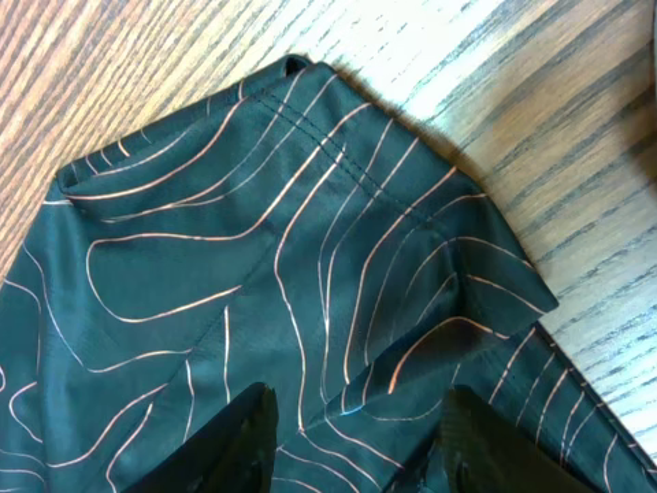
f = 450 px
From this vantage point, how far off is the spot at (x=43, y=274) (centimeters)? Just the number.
19.1
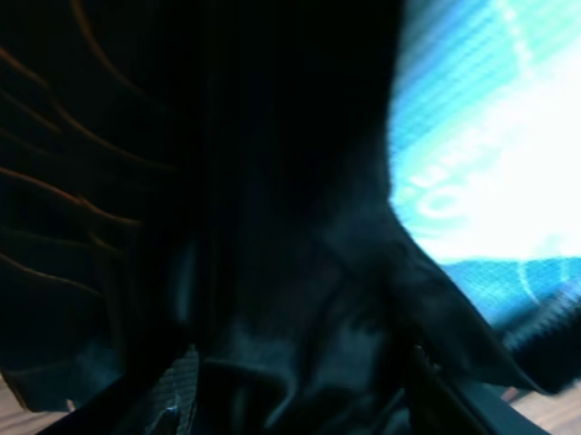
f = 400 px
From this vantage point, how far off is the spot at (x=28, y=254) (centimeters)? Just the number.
8.6
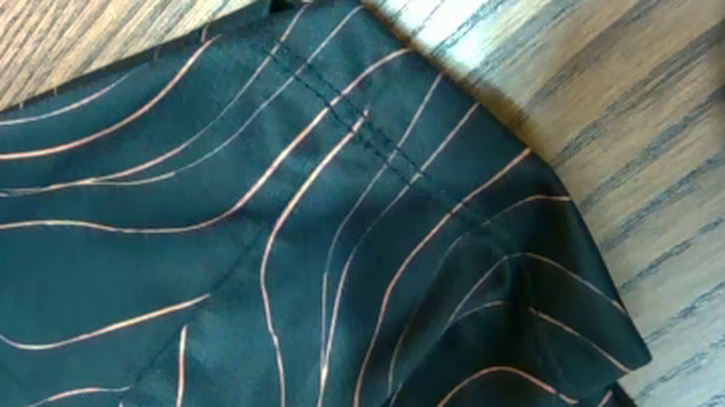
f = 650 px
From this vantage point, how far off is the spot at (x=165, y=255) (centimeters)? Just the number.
15.2
